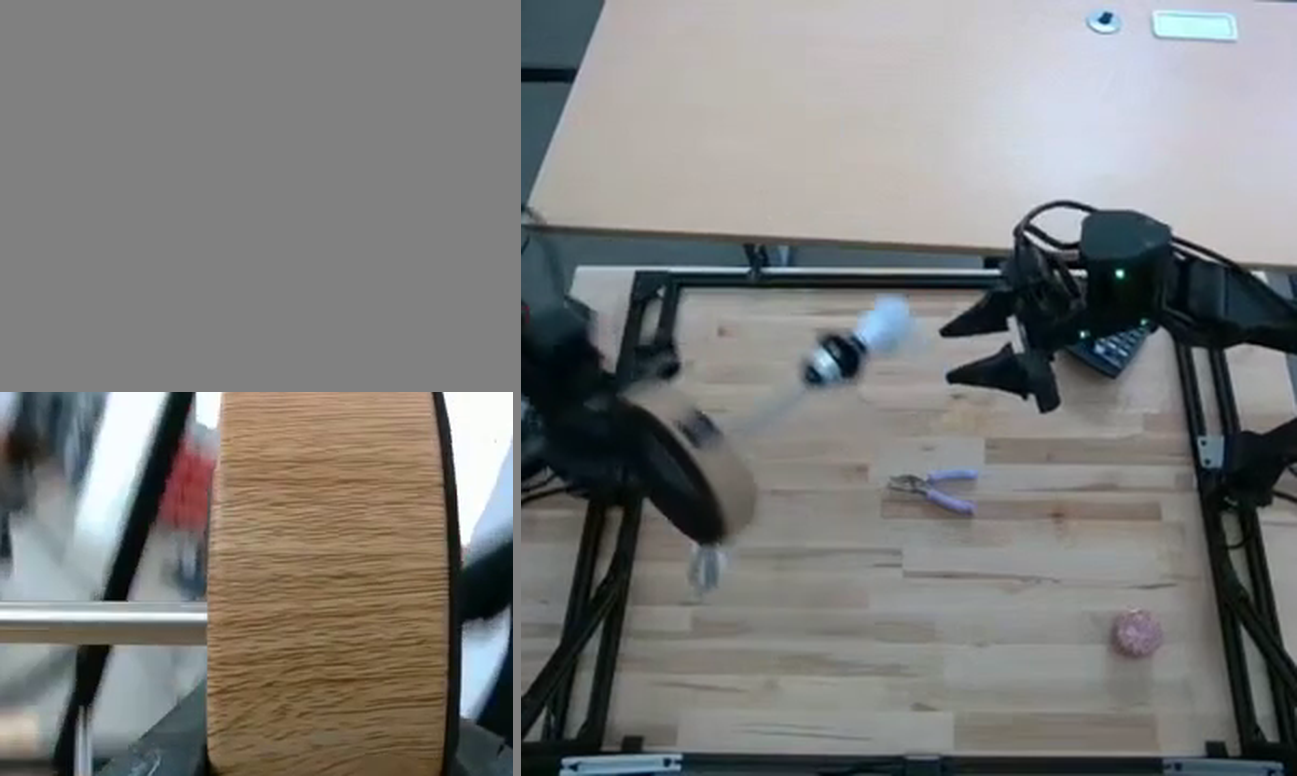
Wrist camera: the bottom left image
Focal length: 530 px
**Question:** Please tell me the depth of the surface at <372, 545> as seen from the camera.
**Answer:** About 2.9 inches.

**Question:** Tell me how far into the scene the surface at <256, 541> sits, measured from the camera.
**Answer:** About 3.0 inches.

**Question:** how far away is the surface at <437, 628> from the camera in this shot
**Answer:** About 2.8 inches.

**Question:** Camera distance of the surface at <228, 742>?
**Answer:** About 2.8 inches.

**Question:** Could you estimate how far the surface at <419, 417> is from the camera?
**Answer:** About 3.2 inches.

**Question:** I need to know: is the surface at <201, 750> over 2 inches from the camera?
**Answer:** Yes.

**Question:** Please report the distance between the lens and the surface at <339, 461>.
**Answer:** About 3.1 inches.

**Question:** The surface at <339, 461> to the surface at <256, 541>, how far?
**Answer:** About 0.7 inches.

